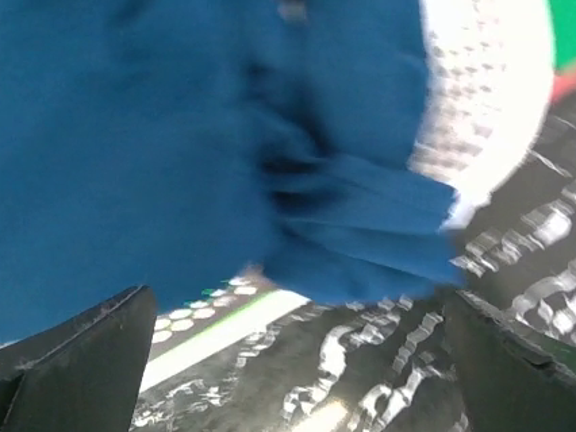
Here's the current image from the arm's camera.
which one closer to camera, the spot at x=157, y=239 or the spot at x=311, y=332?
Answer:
spot at x=157, y=239
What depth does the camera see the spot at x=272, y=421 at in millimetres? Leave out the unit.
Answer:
343
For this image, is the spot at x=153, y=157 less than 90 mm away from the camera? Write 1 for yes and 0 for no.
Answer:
0
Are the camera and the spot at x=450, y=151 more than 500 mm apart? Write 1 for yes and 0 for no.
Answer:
0
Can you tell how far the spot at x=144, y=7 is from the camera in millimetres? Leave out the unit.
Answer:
227
